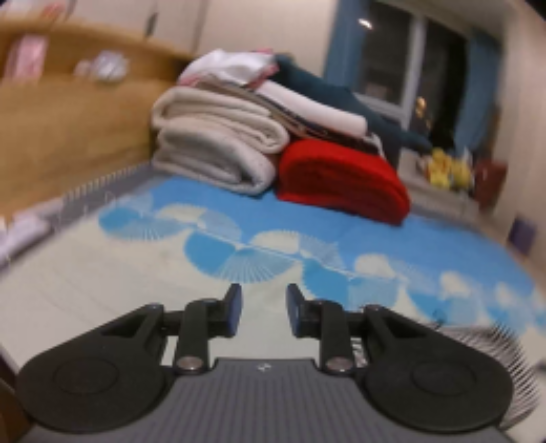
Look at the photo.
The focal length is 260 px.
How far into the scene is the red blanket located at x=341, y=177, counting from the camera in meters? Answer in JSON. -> {"value_m": 0.93}
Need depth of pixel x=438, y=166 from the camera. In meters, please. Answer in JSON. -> {"value_m": 1.42}
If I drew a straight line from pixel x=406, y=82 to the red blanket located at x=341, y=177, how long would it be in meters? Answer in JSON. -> {"value_m": 1.75}
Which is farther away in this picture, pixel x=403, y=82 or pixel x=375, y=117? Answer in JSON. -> {"value": "pixel x=403, y=82"}
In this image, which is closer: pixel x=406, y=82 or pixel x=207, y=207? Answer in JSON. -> {"value": "pixel x=207, y=207"}
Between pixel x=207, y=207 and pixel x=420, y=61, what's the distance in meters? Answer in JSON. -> {"value_m": 2.37}
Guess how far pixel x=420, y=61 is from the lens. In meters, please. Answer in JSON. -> {"value_m": 1.66}
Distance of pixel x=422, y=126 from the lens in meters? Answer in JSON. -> {"value_m": 1.93}
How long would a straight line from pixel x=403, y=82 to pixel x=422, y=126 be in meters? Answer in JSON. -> {"value_m": 0.45}
